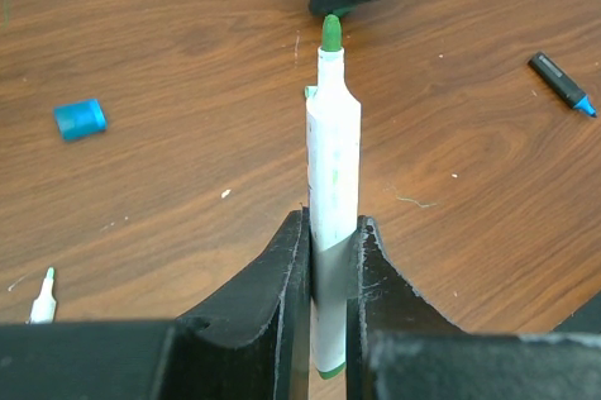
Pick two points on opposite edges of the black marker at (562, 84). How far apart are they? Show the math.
Real size ~ 9.9 cm
Edge pixels: (533, 56), (594, 116)
Size in pixels = sqrt((594 - 533)**2 + (116 - 56)**2) = 86 px
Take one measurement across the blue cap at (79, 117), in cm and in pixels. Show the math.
Real size ~ 2.4 cm
Edge pixels: (75, 104), (85, 135)
Size in pixels = sqrt((85 - 75)**2 + (135 - 104)**2) = 33 px
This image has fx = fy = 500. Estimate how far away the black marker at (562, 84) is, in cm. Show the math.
Distance from the camera = focal length * real size / size in pixels = 500 * 9.9 / 86 = 57.6 cm
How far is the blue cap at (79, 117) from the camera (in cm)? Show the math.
Distance from the camera = focal length * real size / size in pixels = 500 * 2.4 / 33 = 36.4 cm
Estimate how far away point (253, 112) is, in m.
0.427
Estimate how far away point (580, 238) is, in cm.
49.1
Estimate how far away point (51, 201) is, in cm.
34.3
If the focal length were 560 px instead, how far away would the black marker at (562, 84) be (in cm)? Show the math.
Distance from the camera = focal length * real size / size in pixels = 560 * 9.9 / 86 = 64.5 cm
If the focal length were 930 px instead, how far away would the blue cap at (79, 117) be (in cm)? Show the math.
Distance from the camera = focal length * real size / size in pixels = 930 * 2.4 / 33 = 67.6 cm
